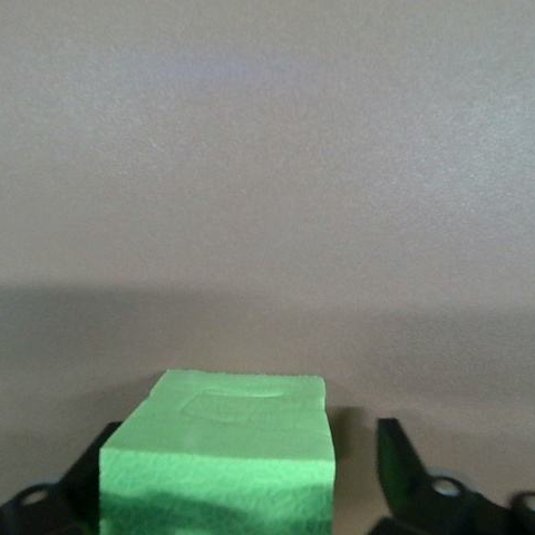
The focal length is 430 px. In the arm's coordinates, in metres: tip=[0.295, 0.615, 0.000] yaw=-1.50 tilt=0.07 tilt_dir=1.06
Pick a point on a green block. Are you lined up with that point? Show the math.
Green block: pixel (226, 454)
Where the gripper would land: (256, 426)
Offset right in the picture: about -0.001 m
Offset up in the picture: about 0.018 m (measured in the arm's xy plane; from this camera angle, the point appears below the landing spot)
Picture right, in the arm's axes = (cos(yaw), sin(yaw)) = (cos(-1.50), sin(-1.50)) = (0.071, -0.997)
Picture up, in the arm's axes = (-sin(yaw), cos(yaw)) = (0.997, 0.071)
Move = offset right * picture right + offset up * picture up = -0.001 * (0.071, -0.997) + 0.018 * (0.997, 0.071) = (0.018, 0.002) m
Goal = tip + move = (0.295, 0.615) + (0.018, 0.002) = (0.313, 0.617) m
Length of the move = sqrt(0.018^2 + 0.002^2) = 0.018 m
Lined up (within 0.02 m)? 0.018 < 0.02, so yes
